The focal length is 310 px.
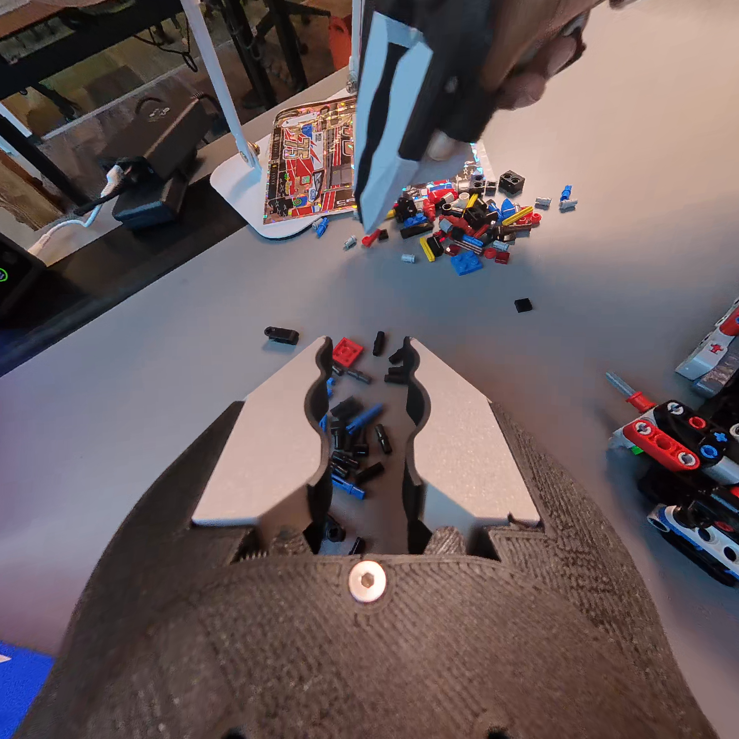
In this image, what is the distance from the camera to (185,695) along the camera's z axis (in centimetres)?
3.9

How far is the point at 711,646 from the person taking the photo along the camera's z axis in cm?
11.3

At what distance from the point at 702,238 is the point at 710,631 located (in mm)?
206

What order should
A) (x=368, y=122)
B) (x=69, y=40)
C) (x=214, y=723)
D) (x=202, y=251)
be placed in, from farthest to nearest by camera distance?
(x=69, y=40)
(x=202, y=251)
(x=368, y=122)
(x=214, y=723)

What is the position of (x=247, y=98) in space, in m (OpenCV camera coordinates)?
(-0.787, -1.751, 2.002)

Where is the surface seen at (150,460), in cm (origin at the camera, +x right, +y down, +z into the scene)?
(-13.6, 5.7, 19.3)

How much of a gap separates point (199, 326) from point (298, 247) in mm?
101

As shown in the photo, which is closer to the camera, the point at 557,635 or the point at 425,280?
the point at 557,635

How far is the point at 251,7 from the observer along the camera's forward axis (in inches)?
95.52

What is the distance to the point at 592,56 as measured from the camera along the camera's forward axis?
300mm

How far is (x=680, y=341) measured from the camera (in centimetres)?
16.4

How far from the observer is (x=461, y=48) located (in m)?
0.12

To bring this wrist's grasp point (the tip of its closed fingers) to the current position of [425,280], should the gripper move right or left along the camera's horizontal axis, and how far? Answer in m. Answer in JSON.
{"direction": "right", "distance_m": 0.039}

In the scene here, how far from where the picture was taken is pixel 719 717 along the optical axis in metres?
0.10

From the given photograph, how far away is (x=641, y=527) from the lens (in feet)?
0.43

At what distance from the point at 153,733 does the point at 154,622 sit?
1.2cm

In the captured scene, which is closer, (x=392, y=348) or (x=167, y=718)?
(x=167, y=718)

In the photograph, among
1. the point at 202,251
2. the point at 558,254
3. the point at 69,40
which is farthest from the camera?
the point at 69,40

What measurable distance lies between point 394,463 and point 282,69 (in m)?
2.65

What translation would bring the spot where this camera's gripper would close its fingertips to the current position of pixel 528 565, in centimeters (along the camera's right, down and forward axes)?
(2.9, 5.0, -9.7)

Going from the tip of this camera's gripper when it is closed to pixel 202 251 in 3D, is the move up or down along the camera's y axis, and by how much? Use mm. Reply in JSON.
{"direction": "up", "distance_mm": 92}

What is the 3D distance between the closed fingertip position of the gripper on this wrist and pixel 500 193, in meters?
0.18

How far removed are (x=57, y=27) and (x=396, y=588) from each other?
177.6 centimetres

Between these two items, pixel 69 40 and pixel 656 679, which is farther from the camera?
pixel 69 40

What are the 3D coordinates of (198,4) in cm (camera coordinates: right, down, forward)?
(-10.4, -22.3, 18.9)

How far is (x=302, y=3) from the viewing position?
7.271 ft

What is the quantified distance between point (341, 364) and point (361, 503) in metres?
0.08
